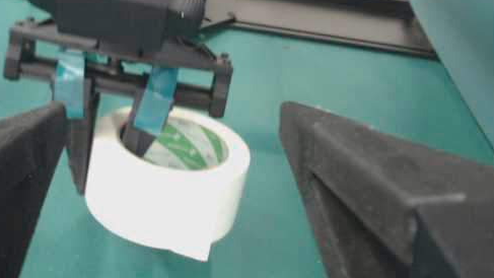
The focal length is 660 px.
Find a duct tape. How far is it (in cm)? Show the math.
Pixel: (167, 182)
Edges: (90, 157), (240, 197)
Size in pixels = sqrt((240 - 90)**2 + (197 - 157)**2) = 155 px
Real size ~ 9.1 cm
Depth = focal length * real size / size in pixels = 660 * 9.1 / 155 = 38.7 cm
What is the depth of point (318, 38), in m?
0.820
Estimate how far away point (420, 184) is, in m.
0.091
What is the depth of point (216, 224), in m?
0.382
